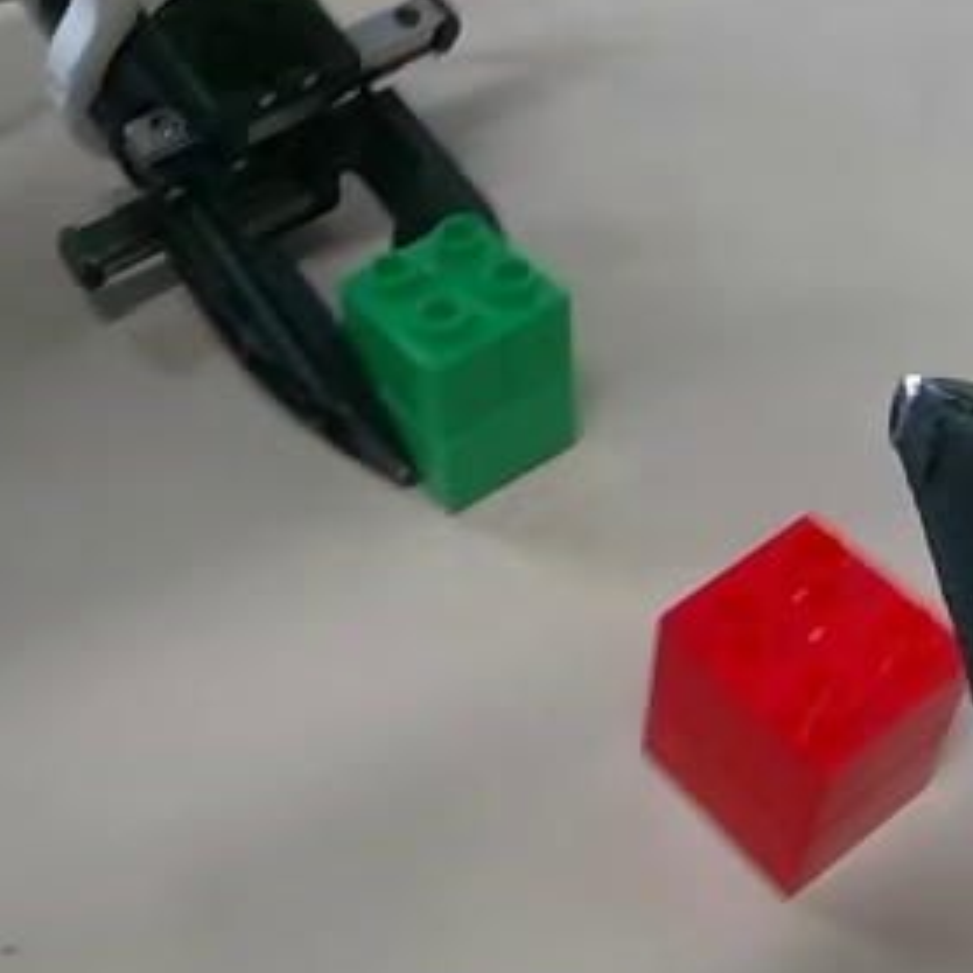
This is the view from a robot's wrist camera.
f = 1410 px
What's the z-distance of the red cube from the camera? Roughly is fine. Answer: Looks like 7 inches.
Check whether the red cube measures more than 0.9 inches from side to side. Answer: Yes.
